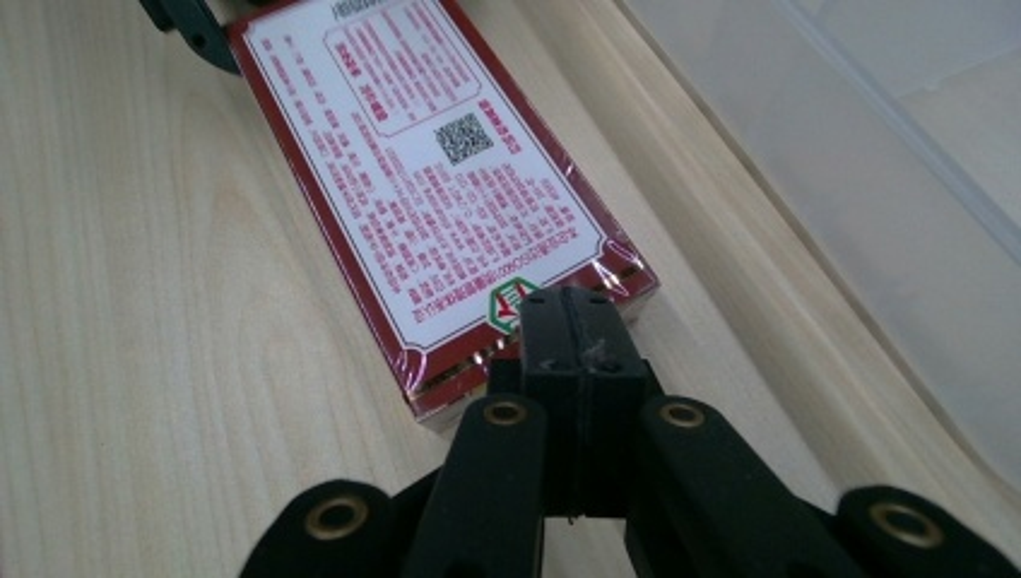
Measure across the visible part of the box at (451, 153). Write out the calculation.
True span ~ 5.8 cm
Edges: (324, 230), (531, 106)
Span in the image = sqrt((531 - 324)**2 + (230 - 106)**2) = 241 px
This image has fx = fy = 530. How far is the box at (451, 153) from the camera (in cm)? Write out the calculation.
Depth = focal length * true span / span in the image = 530 * 5.8 / 241 = 12.8 cm
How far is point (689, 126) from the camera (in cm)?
15.5
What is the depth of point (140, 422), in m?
0.130
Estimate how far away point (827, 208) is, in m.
0.121
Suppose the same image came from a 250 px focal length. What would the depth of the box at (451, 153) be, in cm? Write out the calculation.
Depth = focal length * true span / span in the image = 250 * 5.8 / 241 = 6.0 cm
